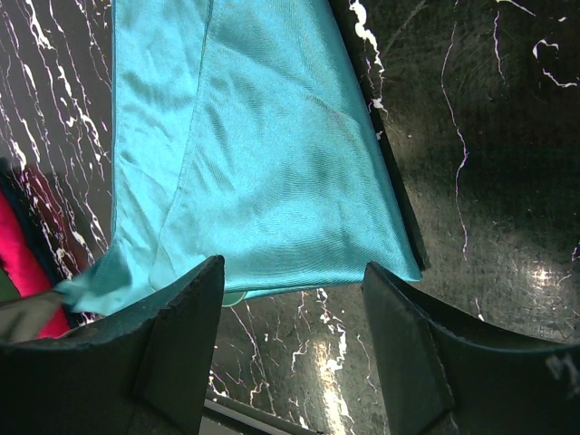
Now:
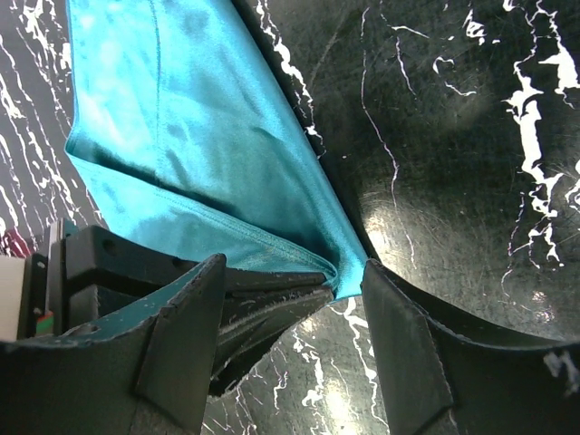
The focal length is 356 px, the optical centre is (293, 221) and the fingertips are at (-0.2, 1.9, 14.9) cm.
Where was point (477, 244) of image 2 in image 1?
[538, 244]
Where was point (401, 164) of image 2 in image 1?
[472, 152]
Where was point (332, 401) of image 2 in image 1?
[351, 372]
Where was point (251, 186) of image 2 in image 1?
[293, 155]
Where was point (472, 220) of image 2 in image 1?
[539, 220]
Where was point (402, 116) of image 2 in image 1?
[485, 100]
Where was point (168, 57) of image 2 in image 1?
[221, 3]
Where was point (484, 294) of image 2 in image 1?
[535, 294]
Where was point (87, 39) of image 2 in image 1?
out of view
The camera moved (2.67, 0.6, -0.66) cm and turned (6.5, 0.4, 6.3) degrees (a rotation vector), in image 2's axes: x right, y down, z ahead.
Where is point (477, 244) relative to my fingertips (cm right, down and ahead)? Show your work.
In image 1: (538, 244)
Lens distortion: small
Corrected for the turn = (538, 244) rotated by (-6.5, -0.4, -6.3) degrees = (540, 258)
Shift in x = 540 − 477 = 63 px
Pixels from centre = 540 − 293 = 247 px
Depth = (focal length × move right − pixels from centre × move ahead) ÷ shift = (356 × 2.67 − 247 × (-0.66)) ÷ 63 = (950.52 − (-163.02)) ÷ 63 = 1113.54 ÷ 63 = 17.7 cm
Right of the camera = (x − centre x) × depth ÷ focal length = (477 − 293) × 17.7 ÷ 356 = 9.1 cm
Down from the camera = (y − centre y) × depth ÷ focal length = (244 − 221) × 17.7 ÷ 356 = 1.1 cm
From the fingertips = (right, down, depth) − fingertips = (9.1, 1.1, 17.7) − (-0.2, 1.9, 14.9) = (9.3, -0.8, 2.8) cm
Would closing now pinch that exact spot? no
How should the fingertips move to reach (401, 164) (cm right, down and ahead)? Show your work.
In image 1: (472, 152)
Lens distortion: small
Corrected for the turn = (472, 152) rotated by (-6.5, -0.4, -6.3) degrees = (459, 175)
Shift in x = 459 − 401 = 58 px
Pixels from centre = 459 − 293 = 166 px
Depth = (focal length × move right − pixels from centre × move ahead) ÷ shift = (356 × 2.67 − 166 × (-0.66)) ÷ 58 = (950.52 − (-109.56)) ÷ 58 = 1060.08 ÷ 58 = 18.3 cm
Right of the camera = (x − centre x) × depth ÷ focal length = (401 − 293) × 18.3 ÷ 356 = 5.6 cm
Down from the camera = (y − centre y) × depth ÷ focal length = (164 − 221) × 18.3 ÷ 356 = -2.9 cm
From the fingertips = (right, down, depth) − fingertips = (5.6, -2.9, 18.3) − (-0.2, 1.9, 14.9) = (5.8, -4.8, 3.4) cm
Would closing now pinch that exact spot? no
